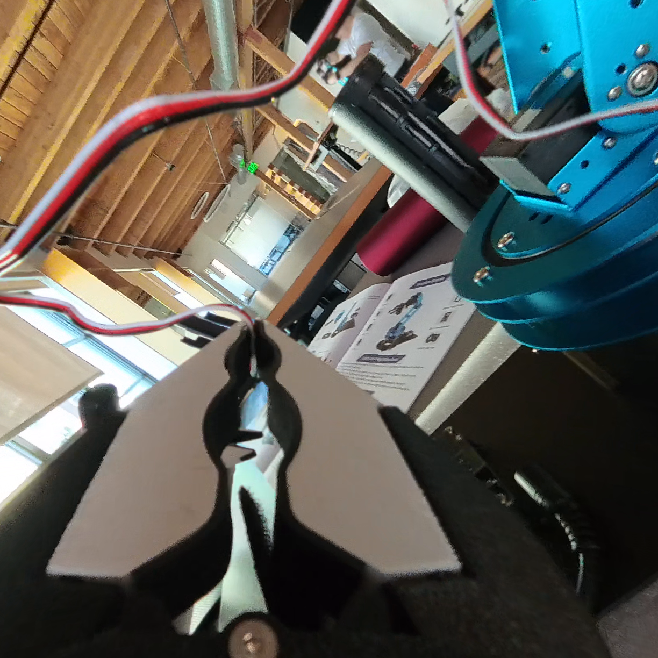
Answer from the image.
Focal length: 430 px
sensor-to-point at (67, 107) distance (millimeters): 4075
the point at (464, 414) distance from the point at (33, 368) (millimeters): 3447
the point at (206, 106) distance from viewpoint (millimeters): 105
